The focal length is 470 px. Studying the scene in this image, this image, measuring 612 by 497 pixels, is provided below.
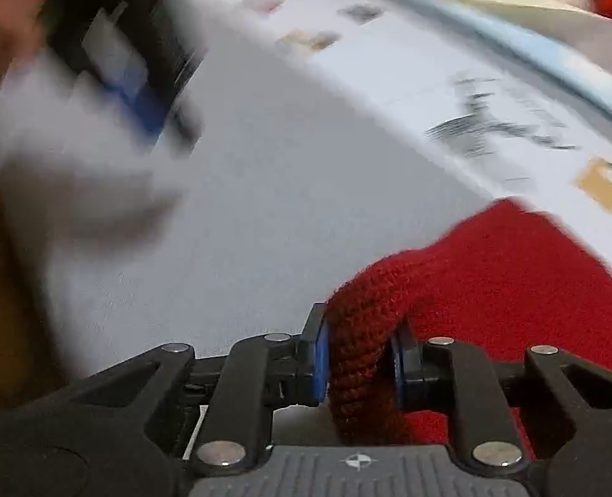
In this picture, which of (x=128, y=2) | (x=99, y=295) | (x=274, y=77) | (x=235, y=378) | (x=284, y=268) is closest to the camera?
(x=235, y=378)

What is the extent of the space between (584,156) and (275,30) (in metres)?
0.423

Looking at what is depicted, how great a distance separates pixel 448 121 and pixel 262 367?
1.478ft

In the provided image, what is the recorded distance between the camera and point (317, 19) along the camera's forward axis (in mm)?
607

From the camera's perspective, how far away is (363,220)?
34.8 centimetres

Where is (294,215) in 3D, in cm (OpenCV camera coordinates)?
(-0.9, -2.4, 33.9)

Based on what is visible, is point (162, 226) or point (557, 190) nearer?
point (162, 226)

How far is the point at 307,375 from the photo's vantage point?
9.5 centimetres

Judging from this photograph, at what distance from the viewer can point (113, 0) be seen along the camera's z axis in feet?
0.581

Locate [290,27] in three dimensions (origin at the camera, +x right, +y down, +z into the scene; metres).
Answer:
(-0.026, -0.287, 0.567)

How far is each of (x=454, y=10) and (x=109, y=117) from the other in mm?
637

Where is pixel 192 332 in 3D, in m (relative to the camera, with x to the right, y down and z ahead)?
(-0.065, 0.049, 0.262)

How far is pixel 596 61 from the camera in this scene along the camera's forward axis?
677mm

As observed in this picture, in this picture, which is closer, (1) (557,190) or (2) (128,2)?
(2) (128,2)

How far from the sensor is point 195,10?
1.843 ft

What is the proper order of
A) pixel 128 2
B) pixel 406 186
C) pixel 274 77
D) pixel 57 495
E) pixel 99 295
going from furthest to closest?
pixel 274 77 > pixel 406 186 > pixel 99 295 > pixel 128 2 > pixel 57 495

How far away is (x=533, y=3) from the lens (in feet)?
2.249

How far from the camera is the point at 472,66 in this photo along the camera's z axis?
0.601m

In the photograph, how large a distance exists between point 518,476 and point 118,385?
0.227 feet

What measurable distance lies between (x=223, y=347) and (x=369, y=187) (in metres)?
0.186

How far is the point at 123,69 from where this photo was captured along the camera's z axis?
205 millimetres

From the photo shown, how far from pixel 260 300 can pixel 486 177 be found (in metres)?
0.257

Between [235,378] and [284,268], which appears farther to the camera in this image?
[284,268]
